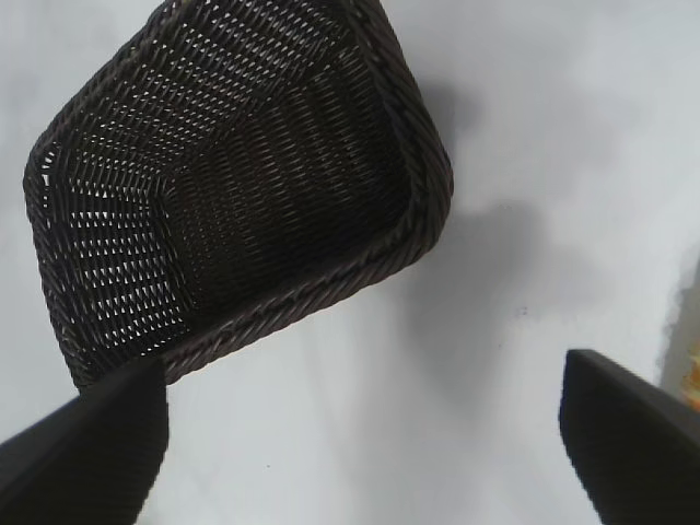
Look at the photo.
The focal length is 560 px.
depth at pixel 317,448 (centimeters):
36.1
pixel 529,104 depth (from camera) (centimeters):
32.1
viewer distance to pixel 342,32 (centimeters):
36.8
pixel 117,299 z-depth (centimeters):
39.3
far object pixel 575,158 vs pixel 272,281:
pixel 272,281
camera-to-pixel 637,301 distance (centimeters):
28.3
